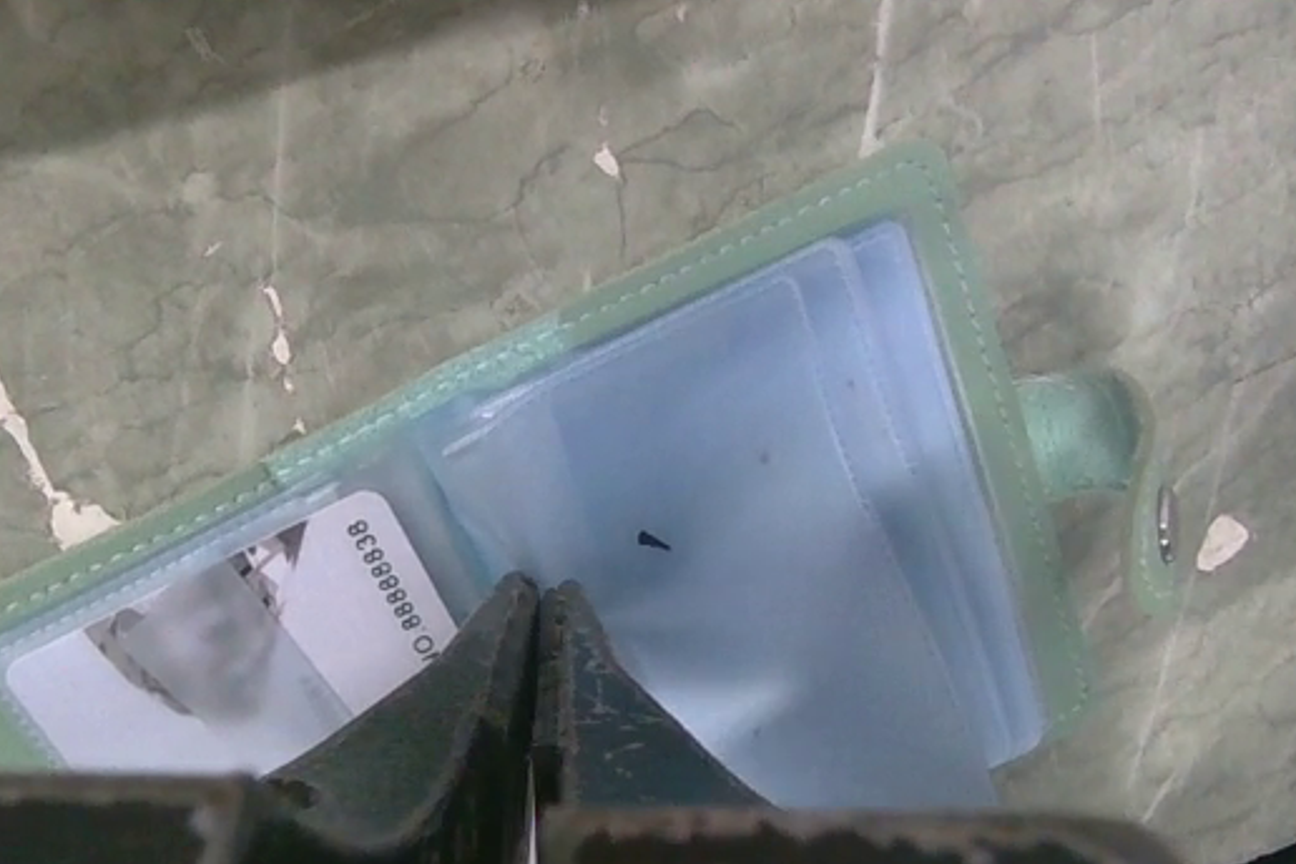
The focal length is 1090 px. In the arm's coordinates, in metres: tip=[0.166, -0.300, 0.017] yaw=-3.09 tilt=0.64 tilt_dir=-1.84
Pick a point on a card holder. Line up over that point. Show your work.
Card holder: pixel (749, 445)
Spot straight below the gripper: (528, 568)
Gap right in the image ≈ 0.031 m
Gap up in the image ≈ 0.019 m
Image right, in the arm's axes = (cos(yaw), sin(yaw)) = (cos(-3.09), sin(-3.09)) = (-0.999, -0.052)
Image up, in the arm's axes = (-sin(yaw), cos(yaw)) = (0.052, -0.999)
Move = gap right * image right + gap up * image up = 0.031 * (-0.999, -0.052) + 0.019 * (0.052, -0.999) = (-0.030, -0.021) m
Goal = tip + move = (0.166, -0.300) + (-0.030, -0.021) = (0.136, -0.321) m
Distance to move = sqrt((-0.030)^2 + (-0.021)^2) = 0.037 m
Lined up already (within 0.02 m)? 0.037 >= 0.02, so no
